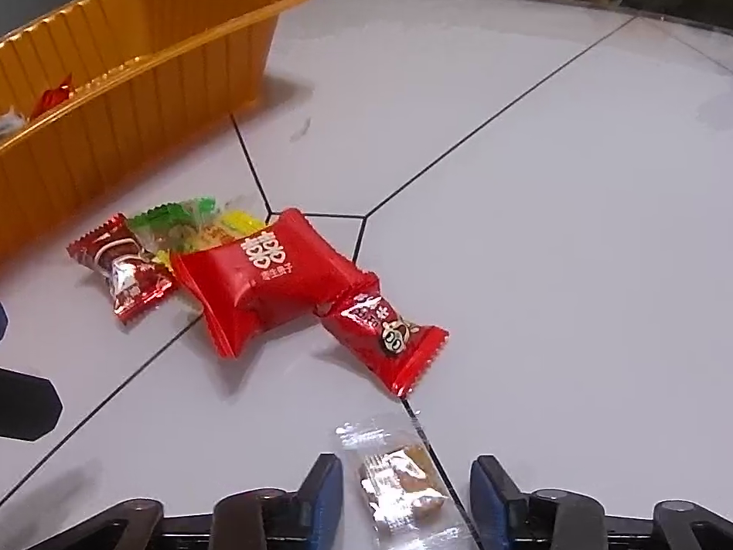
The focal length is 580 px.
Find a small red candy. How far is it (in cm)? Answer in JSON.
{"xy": [396, 348], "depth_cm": 19.3}
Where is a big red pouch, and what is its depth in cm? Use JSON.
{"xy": [258, 281], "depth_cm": 19.3}
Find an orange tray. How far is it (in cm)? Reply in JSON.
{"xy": [159, 55], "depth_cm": 23.9}
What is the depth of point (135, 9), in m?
0.371
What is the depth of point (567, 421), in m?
0.188
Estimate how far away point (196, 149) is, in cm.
30.2
